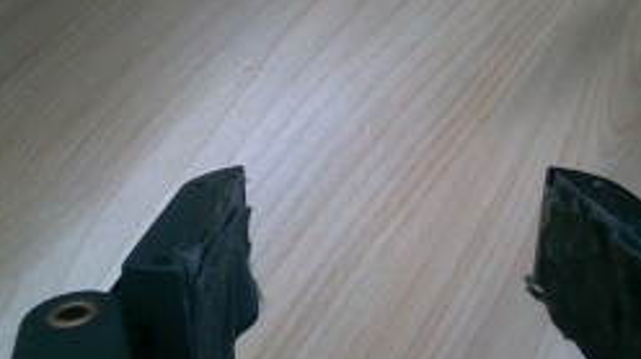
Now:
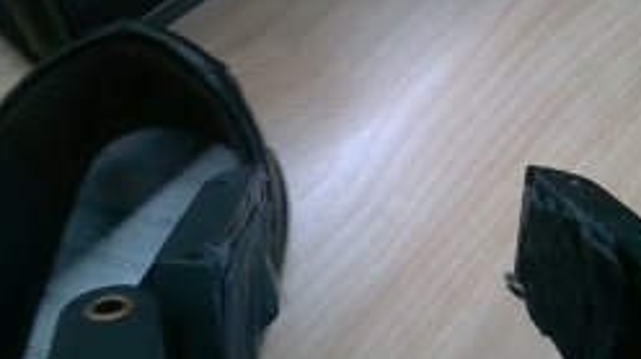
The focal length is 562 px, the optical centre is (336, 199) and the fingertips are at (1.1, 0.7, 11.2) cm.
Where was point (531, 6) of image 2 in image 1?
[305, 37]
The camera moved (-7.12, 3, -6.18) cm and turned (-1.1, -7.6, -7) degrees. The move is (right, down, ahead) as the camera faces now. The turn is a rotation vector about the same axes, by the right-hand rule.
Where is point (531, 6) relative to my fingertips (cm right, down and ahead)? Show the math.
Same point in image 1: (305, 37)
Lens distortion: small
Without the rotation = (305, 37) rotated by (1.1, 7.6, 7) degrees = (400, 27)
Disparity in x = 400 - 531 = -131 px
Pixels from centre = 400 - 336 = 64 px
Depth = (focal length * move right - pixels from centre * move ahead) / disparity = (562 * (-7.12) - 64 * (-6.18)) / (-131) = (-4001.44 - (-395.52)) / (-131) = -3605.92 / (-131) = 27.5 cm
Right of the camera ≈ 9.6 cm
Down from the camera ≈ -9.6 cm
From the fingertips = (right, down, depth) - fingertips = (9.6, -9.6, 27.5) - (1.1, 0.7, 11.2) = (8.5, -10.3, 16.3) cm
Between the fingers? no
